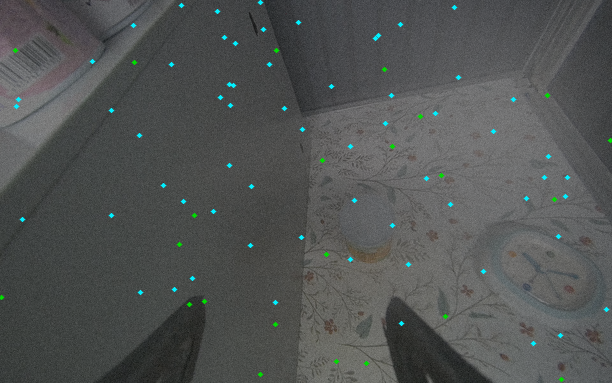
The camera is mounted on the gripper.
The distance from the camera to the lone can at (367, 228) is 295 mm.
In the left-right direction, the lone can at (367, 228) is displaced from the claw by 102 mm right.
